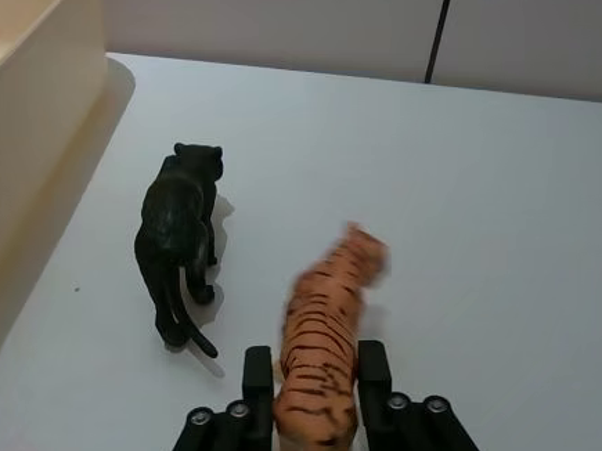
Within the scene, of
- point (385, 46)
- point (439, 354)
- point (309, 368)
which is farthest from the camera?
point (385, 46)

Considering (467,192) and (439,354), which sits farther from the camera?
(467,192)

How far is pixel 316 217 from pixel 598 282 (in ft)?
0.459

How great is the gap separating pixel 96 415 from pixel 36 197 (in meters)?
0.121

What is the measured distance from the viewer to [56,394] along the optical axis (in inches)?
7.72

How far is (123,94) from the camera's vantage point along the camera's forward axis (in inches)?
13.64

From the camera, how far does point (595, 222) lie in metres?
0.292

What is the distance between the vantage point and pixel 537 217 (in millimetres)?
293

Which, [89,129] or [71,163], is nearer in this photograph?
[71,163]

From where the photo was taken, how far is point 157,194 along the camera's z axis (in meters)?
0.202

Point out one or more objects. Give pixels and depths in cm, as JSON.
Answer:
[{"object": "tiger toy", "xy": [324, 345], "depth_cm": 16.1}]

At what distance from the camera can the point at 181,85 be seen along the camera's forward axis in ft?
1.190

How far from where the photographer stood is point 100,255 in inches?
9.76

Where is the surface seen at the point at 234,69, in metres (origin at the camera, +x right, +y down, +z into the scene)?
(-0.046, -0.108, 0.382)

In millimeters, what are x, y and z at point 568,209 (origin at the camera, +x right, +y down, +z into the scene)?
(147, -9, 299)

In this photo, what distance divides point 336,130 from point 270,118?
4.2 centimetres

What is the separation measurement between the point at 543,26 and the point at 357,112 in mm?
139

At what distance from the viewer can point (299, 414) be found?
0.486 ft
